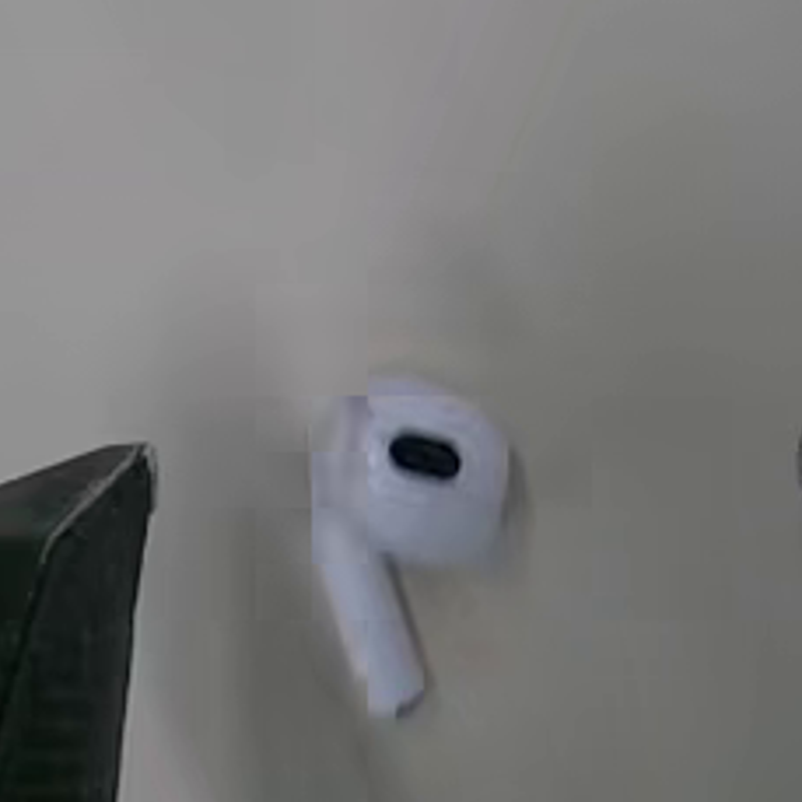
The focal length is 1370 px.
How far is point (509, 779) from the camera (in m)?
0.132
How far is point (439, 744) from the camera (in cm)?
13.3
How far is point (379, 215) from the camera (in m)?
0.127
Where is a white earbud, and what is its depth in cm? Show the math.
Pixel: (411, 464)
Endpoints: (313, 548), (492, 548)
Size in pixels = 492 - 313 = 179 px
Actual size ≈ 1.7 cm
Distance = focal length * actual size / size in pixels = 1370 * 1.7 / 179 = 13.0 cm
